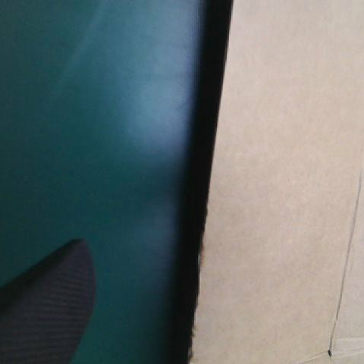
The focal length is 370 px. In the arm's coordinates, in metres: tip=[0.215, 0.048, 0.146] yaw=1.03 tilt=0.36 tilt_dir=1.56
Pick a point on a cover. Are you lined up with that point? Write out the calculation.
Cover: pixel (280, 182)
Spot straight below the gripper: (183, 197)
Offset right in the picture: about 0.055 m
Offset up in the picture: about 0.003 m
Picture right, in the arm's axes = (cos(yaw), sin(yaw)) = (cos(1.03), sin(1.03)) = (0.515, 0.857)
Picture up, in the arm's axes = (-sin(yaw), cos(yaw)) = (-0.857, 0.515)
Move = offset right * picture right + offset up * picture up = 0.055 * (0.515, 0.857) + 0.003 * (-0.857, 0.515) = (0.026, 0.049) m
New position = tip + move = (0.215, 0.048) + (0.026, 0.049) = (0.241, 0.097) m
Length of the move = sqrt(0.026^2 + 0.049^2) = 0.055 m
Lined up (within 0.02 m)? 0.055 >= 0.02, so no
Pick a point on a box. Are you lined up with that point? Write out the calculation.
Box: pixel (292, 152)
Spot straight below the gripper: (183, 197)
Offset right in the picture: about 0.062 m
Offset up in the picture: about 0.020 m
Picture right, in the arm's axes = (cos(yaw), sin(yaw)) = (cos(1.03), sin(1.03)) = (0.515, 0.857)
Picture up, in the arm's axes = (-sin(yaw), cos(yaw)) = (-0.857, 0.515)
Move = offset right * picture right + offset up * picture up = 0.062 * (0.515, 0.857) + 0.020 * (-0.857, 0.515) = (0.015, 0.063) m
New position = tip + move = (0.215, 0.048) + (0.015, 0.063) = (0.230, 0.111) m
Length of the move = sqrt(0.015^2 + 0.063^2) = 0.065 m
Lined up (within 0.02 m)? 0.065 >= 0.02, so no
